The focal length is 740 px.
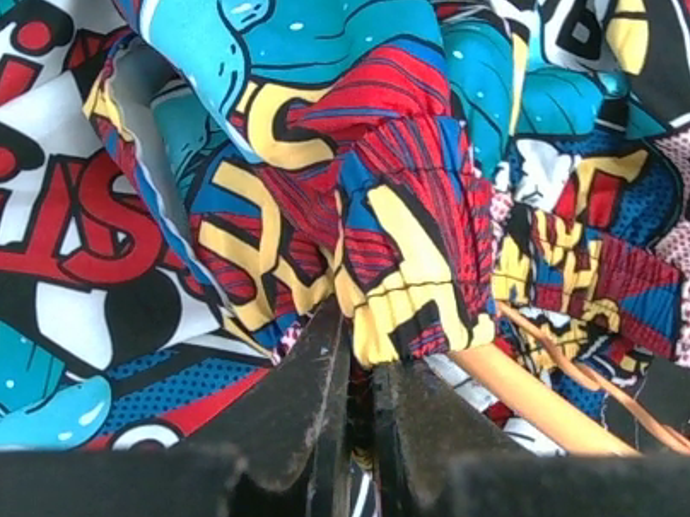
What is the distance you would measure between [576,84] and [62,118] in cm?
19.2

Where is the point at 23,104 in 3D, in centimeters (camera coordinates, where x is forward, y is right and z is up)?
(23.3, -10.1, 4.8)

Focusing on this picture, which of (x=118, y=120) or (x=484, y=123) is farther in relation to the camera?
(x=484, y=123)

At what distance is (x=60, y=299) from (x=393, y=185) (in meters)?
0.186

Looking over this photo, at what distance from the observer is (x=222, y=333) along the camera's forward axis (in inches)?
11.31

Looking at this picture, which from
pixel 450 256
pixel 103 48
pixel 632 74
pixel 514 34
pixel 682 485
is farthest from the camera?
pixel 632 74

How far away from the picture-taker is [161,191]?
195 mm

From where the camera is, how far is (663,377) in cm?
41.3

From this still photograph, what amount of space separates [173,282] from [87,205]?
0.137ft

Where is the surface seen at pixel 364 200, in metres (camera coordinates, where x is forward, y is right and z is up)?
(0.119, 0.003, 0.009)

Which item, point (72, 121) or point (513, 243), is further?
point (513, 243)

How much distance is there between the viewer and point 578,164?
30.2 cm

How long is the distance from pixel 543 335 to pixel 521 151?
7.8 centimetres

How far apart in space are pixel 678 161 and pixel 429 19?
188 millimetres

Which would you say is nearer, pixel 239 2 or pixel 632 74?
pixel 239 2

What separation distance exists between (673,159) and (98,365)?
236mm

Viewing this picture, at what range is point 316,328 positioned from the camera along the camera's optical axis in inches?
4.79

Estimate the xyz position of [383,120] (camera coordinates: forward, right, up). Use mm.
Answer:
(124, 7, 23)

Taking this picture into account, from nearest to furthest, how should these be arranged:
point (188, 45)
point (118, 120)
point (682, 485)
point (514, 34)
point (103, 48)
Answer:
point (682, 485) → point (188, 45) → point (118, 120) → point (103, 48) → point (514, 34)

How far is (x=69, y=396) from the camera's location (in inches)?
10.92

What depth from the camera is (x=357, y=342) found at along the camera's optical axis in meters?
0.115

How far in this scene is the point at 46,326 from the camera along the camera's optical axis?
269 mm

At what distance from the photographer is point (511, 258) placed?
29.7 cm
